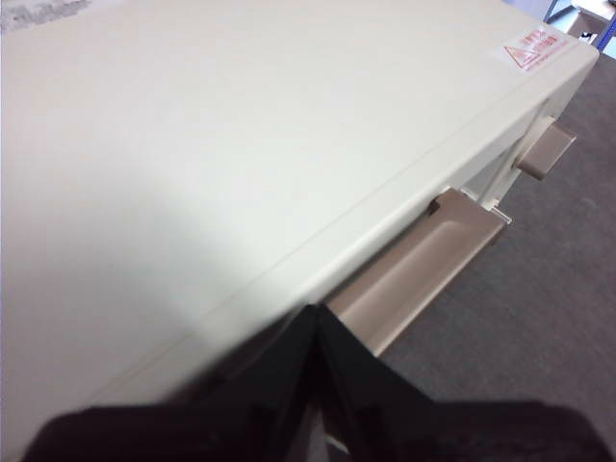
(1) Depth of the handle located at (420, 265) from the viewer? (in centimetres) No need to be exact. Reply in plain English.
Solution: It's 16 cm away.
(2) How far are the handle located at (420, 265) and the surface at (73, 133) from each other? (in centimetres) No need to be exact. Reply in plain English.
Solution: The distance is about 13 cm.
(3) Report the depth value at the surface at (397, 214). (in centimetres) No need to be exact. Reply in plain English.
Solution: Somewhere near 15 cm.
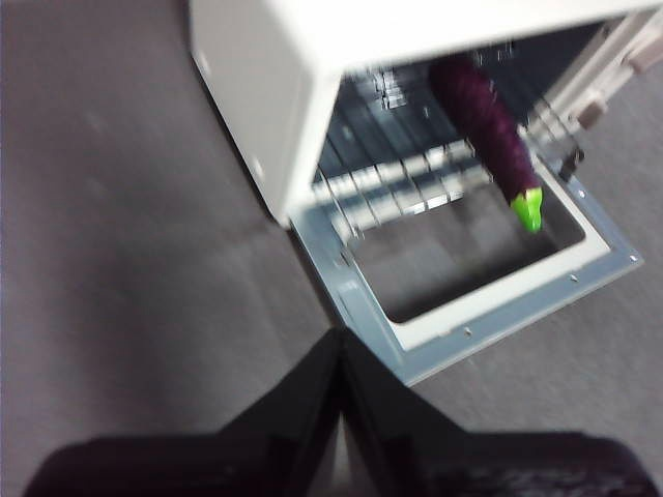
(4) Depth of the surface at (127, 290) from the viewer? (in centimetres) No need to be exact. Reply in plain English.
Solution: It's 37 cm away.
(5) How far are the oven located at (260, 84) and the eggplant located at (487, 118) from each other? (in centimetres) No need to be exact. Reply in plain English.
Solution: The distance is about 18 cm.
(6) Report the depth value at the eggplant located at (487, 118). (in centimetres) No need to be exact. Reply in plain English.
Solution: Somewhere near 37 cm.
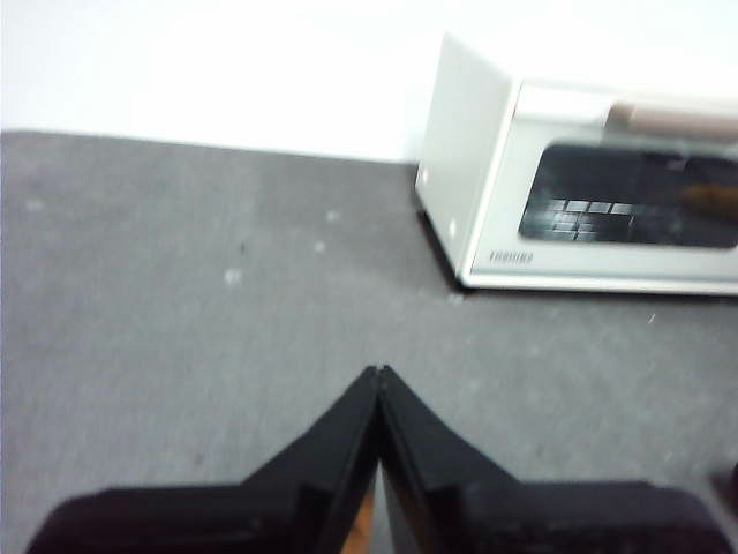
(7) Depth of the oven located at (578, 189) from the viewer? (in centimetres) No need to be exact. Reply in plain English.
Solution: It's 43 cm away.
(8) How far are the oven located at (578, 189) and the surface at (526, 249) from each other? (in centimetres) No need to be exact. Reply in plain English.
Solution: The distance is about 7 cm.
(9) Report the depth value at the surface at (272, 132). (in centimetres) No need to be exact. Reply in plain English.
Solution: Somewhere near 76 cm.
